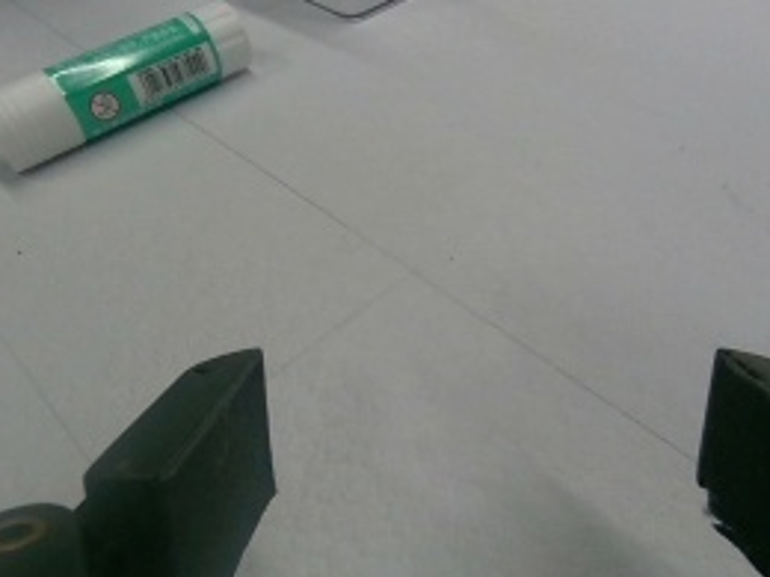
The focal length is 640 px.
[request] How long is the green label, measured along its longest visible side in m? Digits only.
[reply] 0.054
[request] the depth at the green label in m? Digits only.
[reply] 0.220
